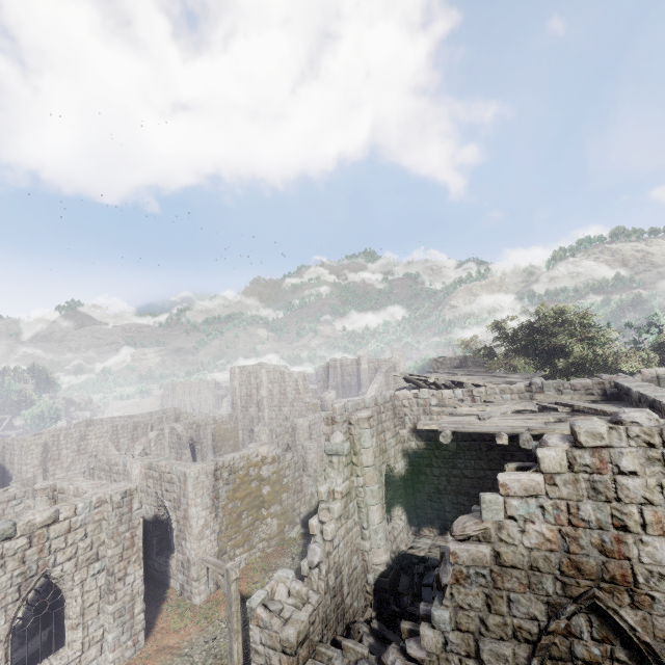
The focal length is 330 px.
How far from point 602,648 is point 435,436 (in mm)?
10818

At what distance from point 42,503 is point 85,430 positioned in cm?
2047

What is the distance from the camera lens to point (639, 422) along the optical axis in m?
5.38

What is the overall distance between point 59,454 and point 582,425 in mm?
39397

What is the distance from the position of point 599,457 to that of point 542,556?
1998 millimetres

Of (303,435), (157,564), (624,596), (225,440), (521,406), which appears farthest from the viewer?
(225,440)

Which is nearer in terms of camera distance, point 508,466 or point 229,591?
point 508,466

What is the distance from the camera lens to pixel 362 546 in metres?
11.6

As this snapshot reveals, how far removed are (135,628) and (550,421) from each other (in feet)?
56.7

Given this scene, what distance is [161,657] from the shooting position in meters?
12.8

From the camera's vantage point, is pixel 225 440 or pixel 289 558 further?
pixel 225 440

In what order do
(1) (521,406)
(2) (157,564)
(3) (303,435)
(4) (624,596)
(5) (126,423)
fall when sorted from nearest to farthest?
(4) (624,596), (1) (521,406), (2) (157,564), (3) (303,435), (5) (126,423)

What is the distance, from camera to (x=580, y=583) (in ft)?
18.3

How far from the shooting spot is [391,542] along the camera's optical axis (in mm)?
13992

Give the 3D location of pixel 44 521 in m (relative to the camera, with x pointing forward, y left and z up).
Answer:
(11.37, 9.86, -6.45)

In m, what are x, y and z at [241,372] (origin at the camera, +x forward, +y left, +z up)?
(43.75, 11.96, -5.26)

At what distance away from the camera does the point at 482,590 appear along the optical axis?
6195 mm

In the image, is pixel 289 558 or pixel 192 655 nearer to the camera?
pixel 192 655

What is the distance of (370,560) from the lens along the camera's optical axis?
454 inches

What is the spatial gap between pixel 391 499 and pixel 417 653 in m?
9.14

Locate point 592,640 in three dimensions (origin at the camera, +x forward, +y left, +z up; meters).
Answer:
(5.59, -4.38, -5.18)

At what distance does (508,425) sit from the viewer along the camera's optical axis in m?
10.2

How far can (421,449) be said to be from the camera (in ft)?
54.4
